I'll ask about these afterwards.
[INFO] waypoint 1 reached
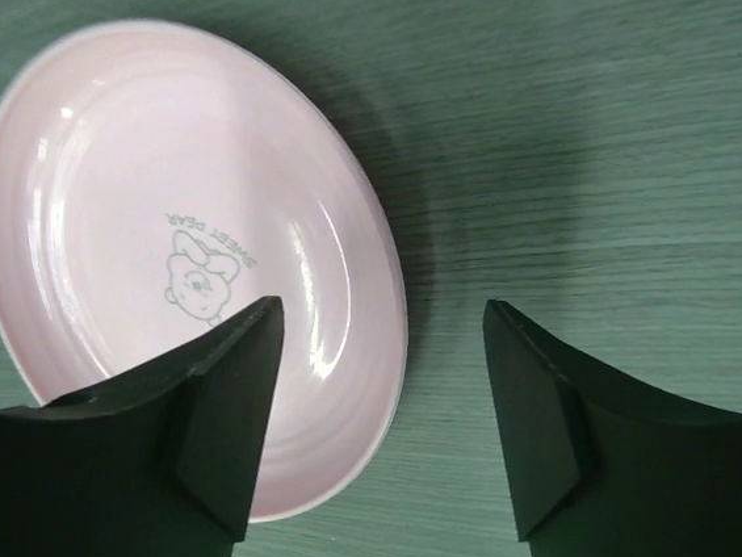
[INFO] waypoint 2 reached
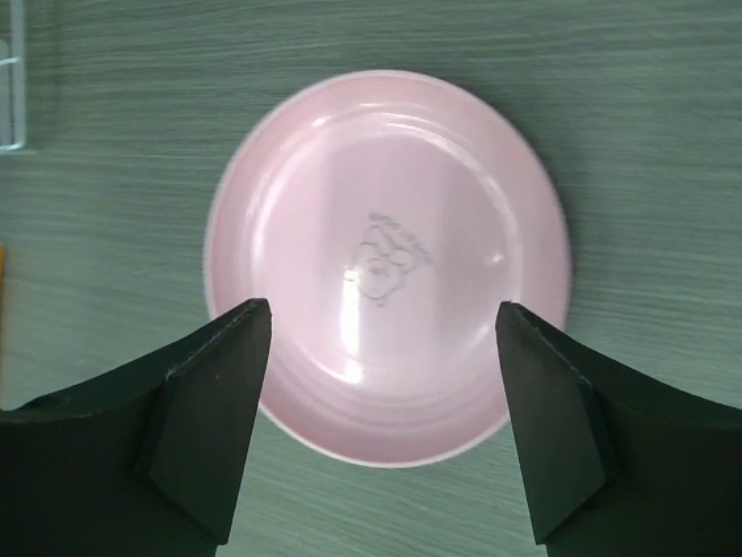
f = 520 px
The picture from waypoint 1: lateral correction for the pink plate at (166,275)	left
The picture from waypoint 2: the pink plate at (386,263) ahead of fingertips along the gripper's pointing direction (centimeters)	8.9
